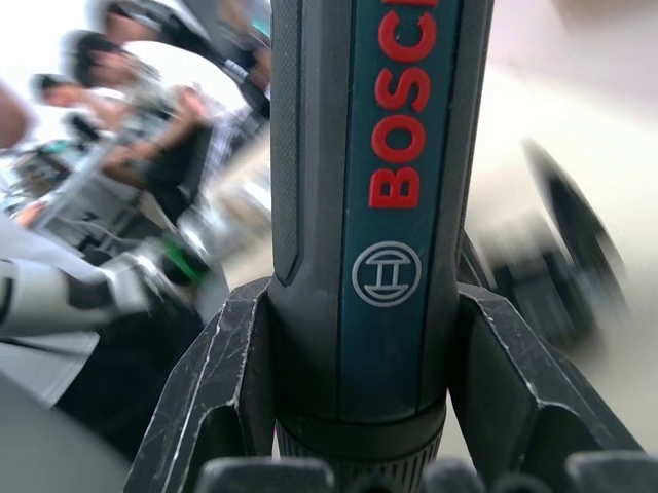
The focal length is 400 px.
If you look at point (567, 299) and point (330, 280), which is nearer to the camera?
point (330, 280)

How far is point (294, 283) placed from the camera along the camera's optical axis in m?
0.07

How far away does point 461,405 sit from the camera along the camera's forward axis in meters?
0.08

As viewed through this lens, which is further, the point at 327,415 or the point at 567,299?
the point at 567,299

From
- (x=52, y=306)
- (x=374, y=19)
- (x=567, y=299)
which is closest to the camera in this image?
(x=374, y=19)

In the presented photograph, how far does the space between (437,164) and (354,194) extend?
1.4 centimetres

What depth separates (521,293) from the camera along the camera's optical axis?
0.21 metres

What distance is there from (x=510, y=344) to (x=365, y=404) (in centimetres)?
2.7

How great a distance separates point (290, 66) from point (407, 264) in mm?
36

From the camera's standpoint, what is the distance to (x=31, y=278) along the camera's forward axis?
1.162 feet

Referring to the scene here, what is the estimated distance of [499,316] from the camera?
0.07m

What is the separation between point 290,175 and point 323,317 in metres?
0.02

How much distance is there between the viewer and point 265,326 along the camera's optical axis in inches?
2.90

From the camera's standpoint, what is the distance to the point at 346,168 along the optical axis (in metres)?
0.06

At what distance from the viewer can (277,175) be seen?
66 millimetres

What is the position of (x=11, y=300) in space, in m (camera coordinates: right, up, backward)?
(-0.274, -0.051, -0.341)

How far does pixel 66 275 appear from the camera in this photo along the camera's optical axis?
15.34 inches

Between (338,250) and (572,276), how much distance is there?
188 mm

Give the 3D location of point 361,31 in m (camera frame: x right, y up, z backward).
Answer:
(0.004, 0.029, -0.056)

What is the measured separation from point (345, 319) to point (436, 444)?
0.128 feet

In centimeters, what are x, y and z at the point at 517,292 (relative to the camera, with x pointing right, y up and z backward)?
(9.8, -2.7, -21.1)

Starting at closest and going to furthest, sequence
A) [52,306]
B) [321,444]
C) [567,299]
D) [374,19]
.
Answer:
[374,19] < [321,444] < [567,299] < [52,306]
